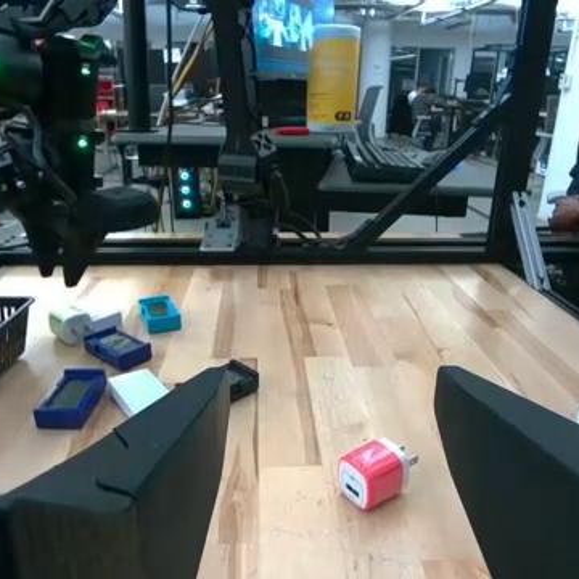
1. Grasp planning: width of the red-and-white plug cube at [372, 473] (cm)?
4.8 cm
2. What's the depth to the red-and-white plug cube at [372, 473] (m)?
0.306 m
